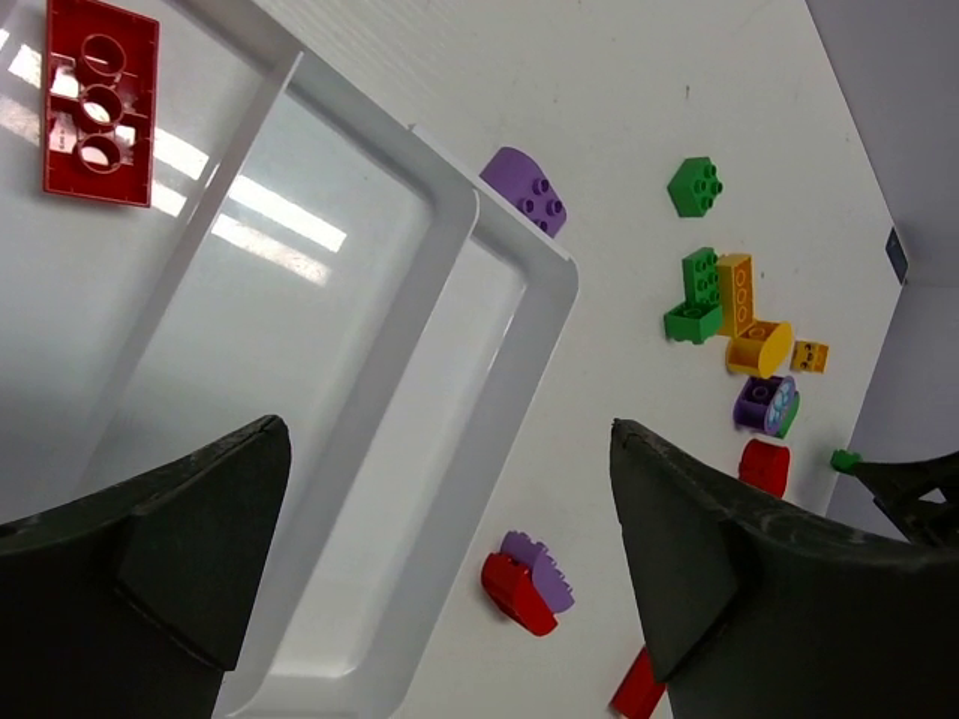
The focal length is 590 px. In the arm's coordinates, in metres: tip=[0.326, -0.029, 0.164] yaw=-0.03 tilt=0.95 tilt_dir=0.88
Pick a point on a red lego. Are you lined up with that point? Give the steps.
Red lego: at (101, 45)
Where the gripper would land if it went straight down: (239, 356)
Error right in the picture ≈ -0.046 m
Error up in the picture ≈ 0.113 m
Picture right, in the arm's axes = (cos(yaw), sin(yaw)) = (cos(-0.03), sin(-0.03)) = (1.000, -0.030)
Picture up, in the arm's axes = (-sin(yaw), cos(yaw)) = (0.030, 1.000)
Move = error right × picture right + error up × picture up = -0.046 × (1.000, -0.030) + 0.113 × (0.030, 1.000) = (-0.043, 0.114) m
New position = tip + move = (0.326, -0.029) + (-0.043, 0.114) = (0.283, 0.085) m
Length of the move = √((-0.043)² + 0.114²) = 0.122 m
Lined up (within 0.02 m)? 0.122 ≥ 0.02, so no
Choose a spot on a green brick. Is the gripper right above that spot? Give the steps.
Green brick: at (694, 187)
Where the gripper would land if it went straight down: (239, 356)
Error right in the picture ≈ 0.324 m
Error up in the picture ≈ 0.093 m
Picture right, in the arm's axes = (cos(yaw), sin(yaw)) = (cos(-0.03), sin(-0.03)) = (1.000, -0.030)
Picture up, in the arm's axes = (-sin(yaw), cos(yaw)) = (0.030, 1.000)
Move = error right × picture right + error up × picture up = 0.324 × (1.000, -0.030) + 0.093 × (0.030, 1.000) = (0.327, 0.083) m
New position = tip + move = (0.326, -0.029) + (0.327, 0.083) = (0.653, 0.054) m
Length of the move = √(0.327² + 0.083²) = 0.337 m
Lined up (within 0.02 m)? 0.337 ≥ 0.02, so no
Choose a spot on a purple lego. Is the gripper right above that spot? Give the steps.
Purple lego: at (511, 173)
Where the gripper would land if it went straight down: (239, 356)
Error right in the picture ≈ 0.149 m
Error up in the picture ≈ 0.089 m
Picture right, in the arm's axes = (cos(yaw), sin(yaw)) = (cos(-0.03), sin(-0.03)) = (1.000, -0.030)
Picture up, in the arm's axes = (-sin(yaw), cos(yaw)) = (0.030, 1.000)
Move = error right × picture right + error up × picture up = 0.149 × (1.000, -0.030) + 0.089 × (0.030, 1.000) = (0.152, 0.085) m
New position = tip + move = (0.326, -0.029) + (0.152, 0.085) = (0.478, 0.056) m
Length of the move = √(0.152² + 0.085²) = 0.174 m
Lined up (within 0.02 m)? 0.174 ≥ 0.02, so no
